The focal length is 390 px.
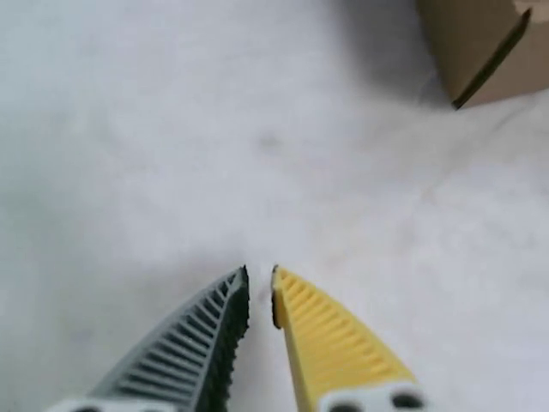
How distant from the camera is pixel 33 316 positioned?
0.505 feet

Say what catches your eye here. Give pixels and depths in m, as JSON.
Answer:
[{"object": "box", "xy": [480, 44], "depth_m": 0.121}]

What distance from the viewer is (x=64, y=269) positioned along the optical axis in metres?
0.156

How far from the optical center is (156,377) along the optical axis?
8.3cm

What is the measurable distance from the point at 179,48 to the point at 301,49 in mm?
54

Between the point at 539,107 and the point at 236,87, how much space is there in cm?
12.5

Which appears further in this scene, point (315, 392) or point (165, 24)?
point (165, 24)

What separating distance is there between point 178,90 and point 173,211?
0.053m

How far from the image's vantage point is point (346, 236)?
153 millimetres

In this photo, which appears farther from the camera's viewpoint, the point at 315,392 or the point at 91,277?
the point at 91,277

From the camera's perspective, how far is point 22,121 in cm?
17.1

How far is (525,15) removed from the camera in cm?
9.6

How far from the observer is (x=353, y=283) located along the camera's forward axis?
15.0cm

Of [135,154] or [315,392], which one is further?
[135,154]

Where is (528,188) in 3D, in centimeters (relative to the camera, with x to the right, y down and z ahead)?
(10.0, -0.7, 15.2)

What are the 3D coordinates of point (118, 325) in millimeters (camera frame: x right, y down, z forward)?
(-60, 46, 151)

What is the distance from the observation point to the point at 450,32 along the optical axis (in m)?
0.141

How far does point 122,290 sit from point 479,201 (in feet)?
0.474
